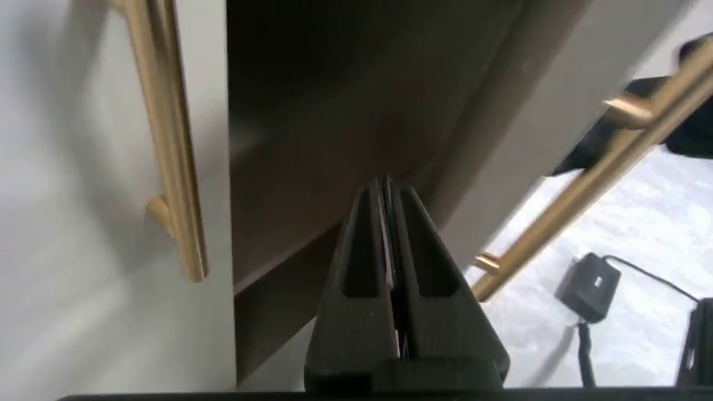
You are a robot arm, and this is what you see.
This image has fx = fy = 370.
Estimate how far the spot at pixel column 566, row 380 lies from the spot at pixel column 577, row 314 in the physical scene. 0.191 m
How far is the spot at pixel column 566, row 380 from me, looking through this camera? 0.781 m
distance camera the spot at pixel column 577, row 314 0.905 m
